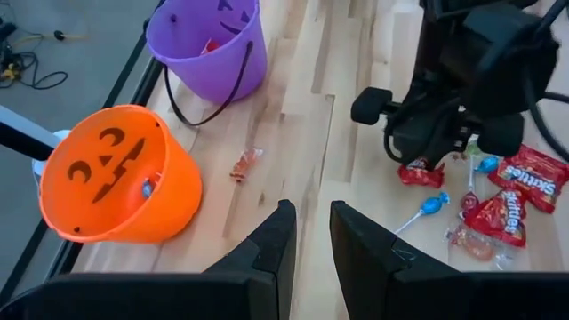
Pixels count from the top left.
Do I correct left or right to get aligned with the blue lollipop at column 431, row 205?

The side of the gripper that the blue lollipop at column 431, row 205 is on is the right.

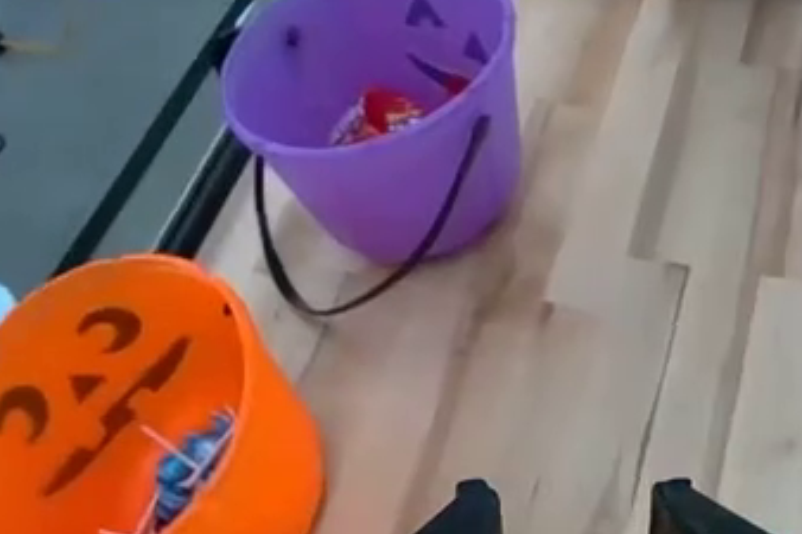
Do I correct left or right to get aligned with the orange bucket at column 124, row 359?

The side of the gripper that the orange bucket is on is the left.

